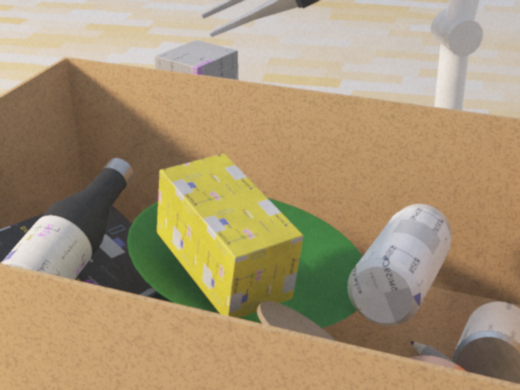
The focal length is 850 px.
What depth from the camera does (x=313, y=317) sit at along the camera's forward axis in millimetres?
752

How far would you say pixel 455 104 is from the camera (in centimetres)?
122.3

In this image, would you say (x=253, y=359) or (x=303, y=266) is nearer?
(x=253, y=359)

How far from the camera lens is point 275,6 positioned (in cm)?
104.2

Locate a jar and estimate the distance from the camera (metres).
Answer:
(400, 266), 0.721 metres

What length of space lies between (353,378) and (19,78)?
1.171m

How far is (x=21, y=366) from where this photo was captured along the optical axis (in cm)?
66.9

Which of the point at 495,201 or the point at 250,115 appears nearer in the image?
the point at 495,201

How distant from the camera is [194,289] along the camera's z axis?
769mm

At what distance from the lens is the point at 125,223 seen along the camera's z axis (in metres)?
0.928

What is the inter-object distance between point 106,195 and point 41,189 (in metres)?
0.198

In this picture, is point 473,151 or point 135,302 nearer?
point 135,302

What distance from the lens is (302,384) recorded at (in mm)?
568

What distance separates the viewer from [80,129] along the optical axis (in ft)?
3.450

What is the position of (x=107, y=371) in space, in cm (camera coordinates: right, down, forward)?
(-11.3, 13.1, 63.4)

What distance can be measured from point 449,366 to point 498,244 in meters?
0.266

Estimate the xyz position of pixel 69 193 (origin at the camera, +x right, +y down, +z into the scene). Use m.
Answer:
(-0.238, -0.002, 1.067)

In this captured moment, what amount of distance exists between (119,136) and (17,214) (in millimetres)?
155
